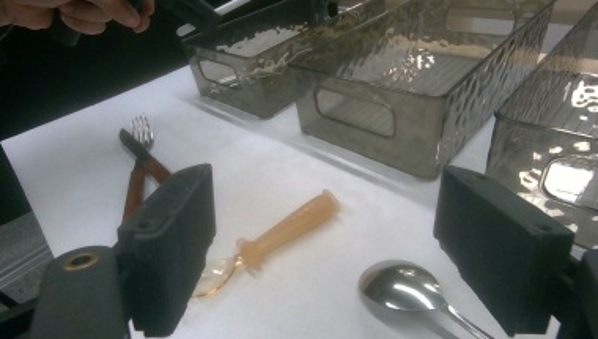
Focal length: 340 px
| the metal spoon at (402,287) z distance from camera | 203 millimetres |
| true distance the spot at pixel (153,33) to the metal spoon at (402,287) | 1257 millimetres |
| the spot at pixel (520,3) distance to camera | 383 millimetres |
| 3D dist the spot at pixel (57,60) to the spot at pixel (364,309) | 1262 millimetres |
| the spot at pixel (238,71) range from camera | 381 millimetres |
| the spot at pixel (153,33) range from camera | 1180 millimetres |
